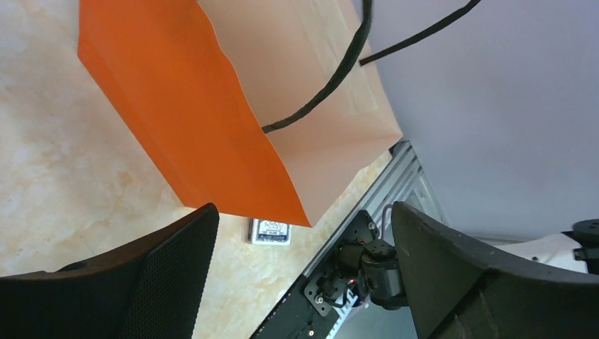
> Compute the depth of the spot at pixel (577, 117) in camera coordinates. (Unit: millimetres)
The z-distance from the camera to the spot at pixel (577, 117) is 464 millimetres.
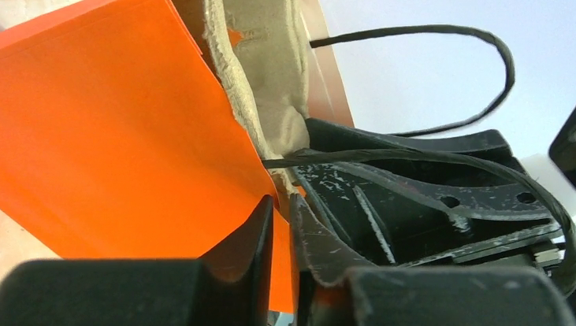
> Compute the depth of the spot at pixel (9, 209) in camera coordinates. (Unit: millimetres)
The z-distance from the camera to the spot at pixel (9, 209) is 260 millimetres.
